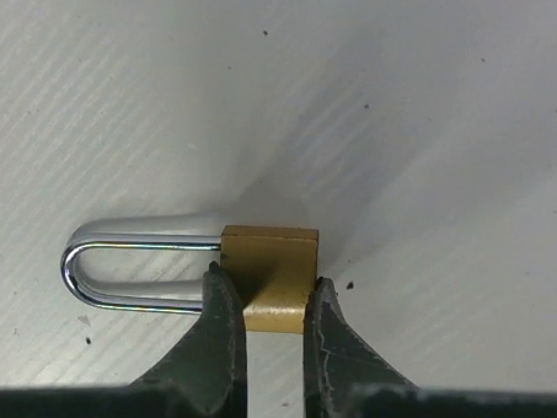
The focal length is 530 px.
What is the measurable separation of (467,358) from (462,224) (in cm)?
4.7

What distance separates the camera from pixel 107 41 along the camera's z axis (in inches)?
5.28

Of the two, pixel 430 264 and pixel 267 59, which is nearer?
pixel 267 59

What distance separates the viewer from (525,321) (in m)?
0.16

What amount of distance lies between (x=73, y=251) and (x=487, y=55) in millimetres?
125

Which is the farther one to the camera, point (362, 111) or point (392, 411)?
point (362, 111)

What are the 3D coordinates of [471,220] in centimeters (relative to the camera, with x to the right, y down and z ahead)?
(5.5, 0.3, 15.2)

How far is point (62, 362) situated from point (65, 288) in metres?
0.03

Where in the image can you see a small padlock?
(269,260)

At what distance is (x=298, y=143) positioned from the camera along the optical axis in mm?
144

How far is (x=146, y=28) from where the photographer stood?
0.13 metres

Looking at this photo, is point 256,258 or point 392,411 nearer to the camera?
point 392,411

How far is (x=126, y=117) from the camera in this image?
141 mm

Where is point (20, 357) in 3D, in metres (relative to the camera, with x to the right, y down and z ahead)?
(-0.081, 0.047, 0.166)

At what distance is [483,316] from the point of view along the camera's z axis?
0.534 ft

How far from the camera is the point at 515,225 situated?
0.15 metres

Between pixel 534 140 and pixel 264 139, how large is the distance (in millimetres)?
73

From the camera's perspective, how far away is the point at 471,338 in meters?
0.17

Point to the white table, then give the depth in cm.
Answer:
[530, 139], 14.4 cm
